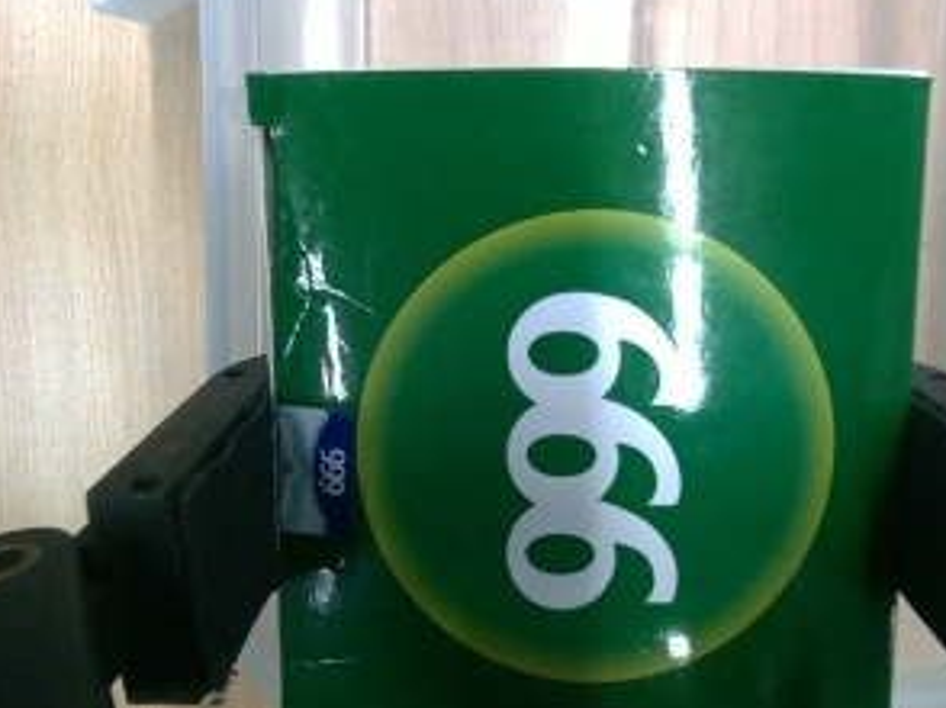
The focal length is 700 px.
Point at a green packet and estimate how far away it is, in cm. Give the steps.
Location: (593, 255)
Opposite edges: (276, 400), (907, 397)
Size in pixels = √((907 - 276)² + (400 - 397)²) = 631 px
True size ≈ 7.3 cm
Depth = focal length · true size / size in pixels = 700 · 7.3 / 631 = 8.1 cm
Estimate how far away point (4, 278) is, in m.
0.192
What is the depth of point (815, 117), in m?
0.075
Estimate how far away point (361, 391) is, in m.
0.080
